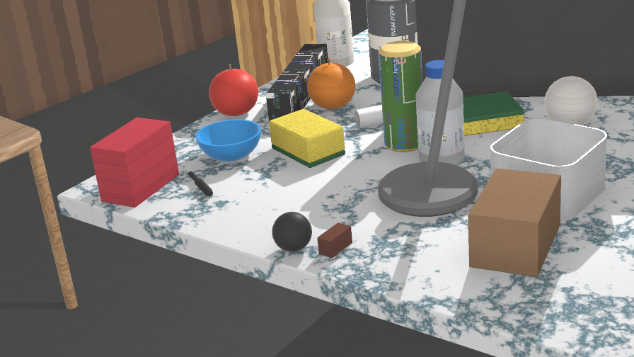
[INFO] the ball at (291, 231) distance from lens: 102 centimetres
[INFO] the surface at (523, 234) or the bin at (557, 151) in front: The surface at (523, 234)
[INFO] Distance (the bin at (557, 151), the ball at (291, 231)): 34 centimetres
